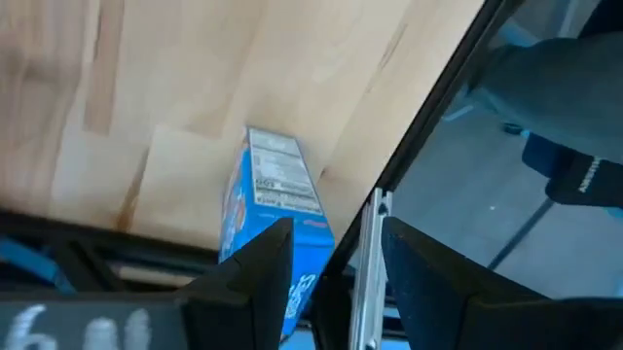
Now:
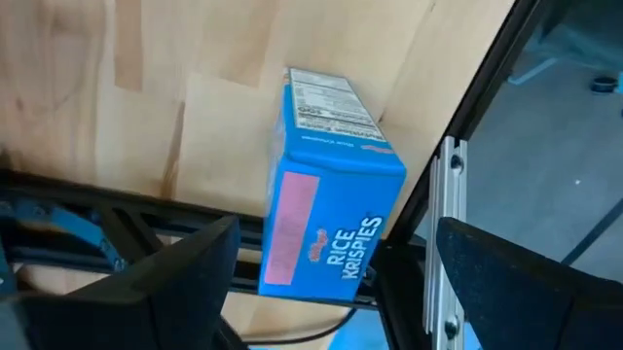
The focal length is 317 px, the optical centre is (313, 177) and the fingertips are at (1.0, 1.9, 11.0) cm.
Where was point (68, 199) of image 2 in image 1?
[20, 232]
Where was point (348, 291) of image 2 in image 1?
[289, 328]
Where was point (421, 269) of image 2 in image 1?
[350, 297]
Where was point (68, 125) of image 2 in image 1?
[28, 162]
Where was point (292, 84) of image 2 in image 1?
[251, 149]
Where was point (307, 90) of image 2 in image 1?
[263, 158]
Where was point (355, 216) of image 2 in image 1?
[295, 275]
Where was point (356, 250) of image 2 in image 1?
[295, 297]
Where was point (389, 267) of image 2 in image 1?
[324, 297]
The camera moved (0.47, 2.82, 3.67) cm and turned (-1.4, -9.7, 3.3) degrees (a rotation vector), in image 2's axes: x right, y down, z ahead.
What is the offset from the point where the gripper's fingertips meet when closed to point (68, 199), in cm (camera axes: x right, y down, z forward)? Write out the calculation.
In image 1: (20, 232)
Lens distortion: small
Without the rotation = (20, 232) rotated by (1.4, 9.7, -3.3) degrees = (110, 231)
Parallax in x = 110 − 68 = 42 px
Pixels from centre = 110 − 313 = -203 px
Depth = (focal length × move right − pixels from centre × move ahead) / parallax = (317 × 0.47 − (-203) × 3.67) / 42 = (148.99 − (-745.01)) / 42 = 894 / 42 = 21.3 cm
Right of the camera ≈ -16.7 cm
Down from the camera ≈ 1.5 cm
Offset = (right, down, depth) − fingertips = (-16.7, 1.5, 21.3) − (1.0, 1.9, 11.0) = (-17.7, -0.4, 10.3) cm
Would the fingertips close on that exact spot? no
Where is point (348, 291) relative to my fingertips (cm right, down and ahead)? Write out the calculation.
In image 1: (289, 328)
Lens distortion: small
Without the rotation = (289, 328) rotated by (1.4, 9.7, -3.3) degrees = (351, 319)
Parallax in y = 319 − 291 = 28 px
Pixels from centre = 319 − 177 = 142 px
Depth = (focal length × move down − pixels from centre × move ahead) / parallax = (317 × 2.82 − 142 × 3.67) / 28 = (893.94 − 521.14) / 28 = 372.8 / 28 = 13.3 cm
Right of the camera = (x − centre x) × depth / focal length = (348 − 313) × 13.3 / 317 = 1.5 cm
Down from the camera = (y − centre y) × depth / focal length = (291 − 177) × 13.3 / 317 = 4.8 cm
Offset = (right, down, depth) − fingertips = (1.5, 4.8, 13.3) − (1.0, 1.9, 11.0) = (0.5, 2.9, 2.3) cm
Would the fingertips close on that exact spot? no
